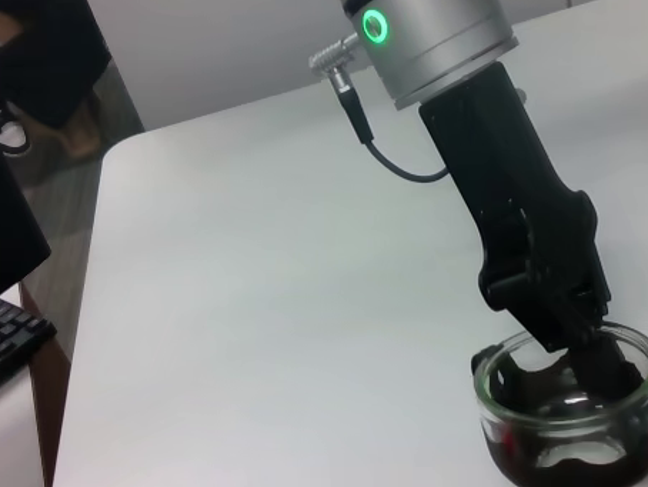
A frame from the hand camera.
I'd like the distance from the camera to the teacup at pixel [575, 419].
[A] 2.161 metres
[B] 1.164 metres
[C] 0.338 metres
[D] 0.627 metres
C

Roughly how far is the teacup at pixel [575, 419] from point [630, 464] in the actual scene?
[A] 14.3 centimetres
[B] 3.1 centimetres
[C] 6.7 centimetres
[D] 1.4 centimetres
B

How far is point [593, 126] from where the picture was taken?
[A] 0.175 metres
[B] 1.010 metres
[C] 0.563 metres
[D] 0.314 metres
C

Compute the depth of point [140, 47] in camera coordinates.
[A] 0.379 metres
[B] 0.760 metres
B

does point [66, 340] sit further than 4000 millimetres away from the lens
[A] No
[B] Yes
A

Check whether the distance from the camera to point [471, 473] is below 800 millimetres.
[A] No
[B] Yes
B

